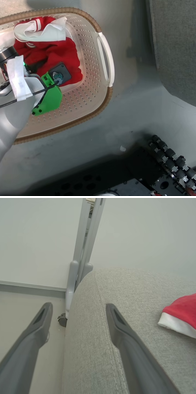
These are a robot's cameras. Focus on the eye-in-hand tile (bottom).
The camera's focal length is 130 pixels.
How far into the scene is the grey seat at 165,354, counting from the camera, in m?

roughly 0.165 m

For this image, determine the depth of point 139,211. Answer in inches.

roughly 21.2 in

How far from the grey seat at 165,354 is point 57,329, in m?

roughly 0.463 m

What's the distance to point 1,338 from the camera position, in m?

roughly 0.440 m

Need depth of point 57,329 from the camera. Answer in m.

roughly 0.549 m

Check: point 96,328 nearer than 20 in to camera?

yep

